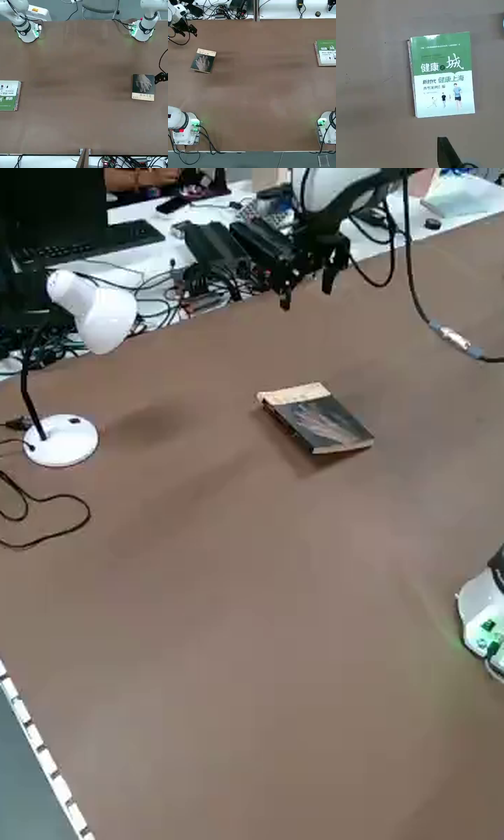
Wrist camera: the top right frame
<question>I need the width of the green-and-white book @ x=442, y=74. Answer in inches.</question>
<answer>7.1 inches</answer>
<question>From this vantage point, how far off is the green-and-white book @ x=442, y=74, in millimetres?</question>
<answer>558 millimetres</answer>
